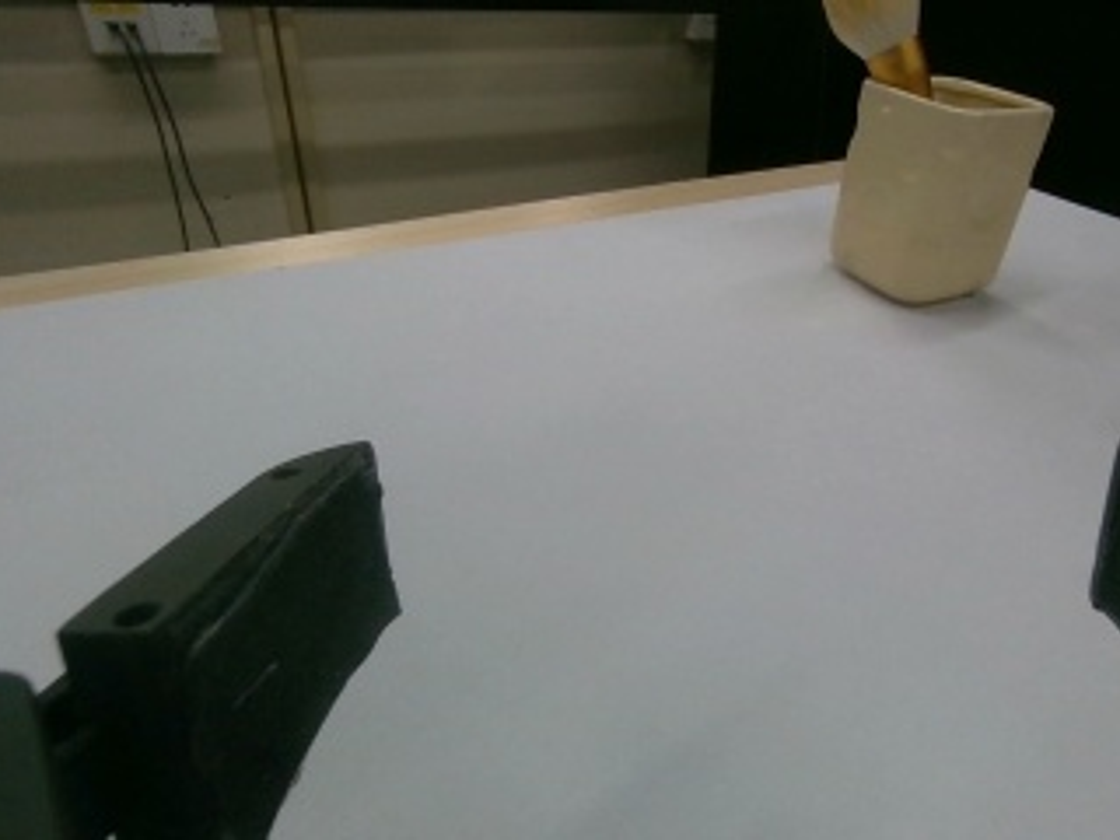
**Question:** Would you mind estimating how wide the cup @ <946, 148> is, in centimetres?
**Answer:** roughly 10 cm

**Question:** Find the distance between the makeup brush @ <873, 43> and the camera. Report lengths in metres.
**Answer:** I'd say 0.39 m.

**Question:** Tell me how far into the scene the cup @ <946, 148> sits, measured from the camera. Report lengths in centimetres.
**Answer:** Depth: 38 cm.

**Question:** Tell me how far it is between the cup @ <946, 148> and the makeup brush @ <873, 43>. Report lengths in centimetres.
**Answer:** roughly 7 cm

